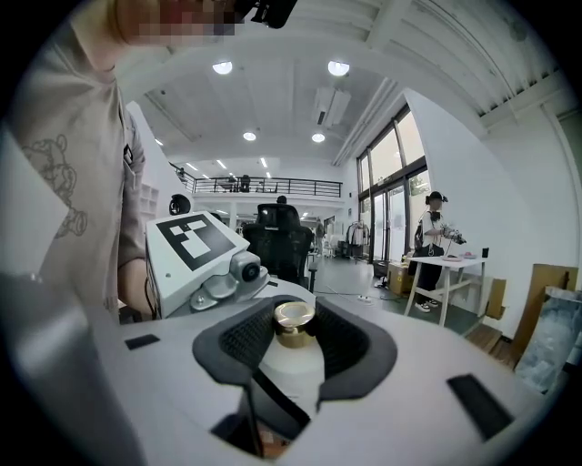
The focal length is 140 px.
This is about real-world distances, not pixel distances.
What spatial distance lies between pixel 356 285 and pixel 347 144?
500.4cm

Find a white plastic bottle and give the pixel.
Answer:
(293,363)

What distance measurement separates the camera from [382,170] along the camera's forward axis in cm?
367.2

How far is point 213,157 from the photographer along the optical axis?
5832mm

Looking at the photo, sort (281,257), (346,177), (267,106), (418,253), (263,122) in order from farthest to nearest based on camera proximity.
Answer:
(346,177) → (263,122) → (267,106) → (418,253) → (281,257)

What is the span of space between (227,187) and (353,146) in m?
5.862

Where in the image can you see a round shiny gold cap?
(293, 321)

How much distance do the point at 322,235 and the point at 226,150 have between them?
6.115 meters

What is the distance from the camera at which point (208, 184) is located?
6.179 meters

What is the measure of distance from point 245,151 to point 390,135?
19.238 feet

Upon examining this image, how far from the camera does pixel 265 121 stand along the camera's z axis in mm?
4498

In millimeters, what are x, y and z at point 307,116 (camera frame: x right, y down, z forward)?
(478, -4260, 4198)

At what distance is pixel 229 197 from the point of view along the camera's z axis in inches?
227.36

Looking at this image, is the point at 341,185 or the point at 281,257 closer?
the point at 281,257

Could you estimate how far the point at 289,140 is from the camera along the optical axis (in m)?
5.388

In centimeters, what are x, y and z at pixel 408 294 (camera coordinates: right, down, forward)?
(181.9, 98.9, 172.2)

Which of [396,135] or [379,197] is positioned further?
[379,197]

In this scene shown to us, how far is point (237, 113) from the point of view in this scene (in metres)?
4.024

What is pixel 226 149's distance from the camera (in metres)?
5.675
